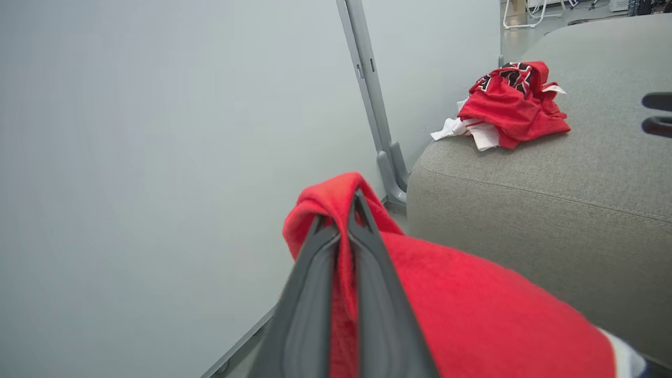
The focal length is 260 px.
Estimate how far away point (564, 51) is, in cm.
68.7
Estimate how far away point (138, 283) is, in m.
0.434
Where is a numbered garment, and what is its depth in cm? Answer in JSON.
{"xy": [512, 105], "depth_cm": 38.2}
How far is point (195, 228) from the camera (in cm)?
48.3
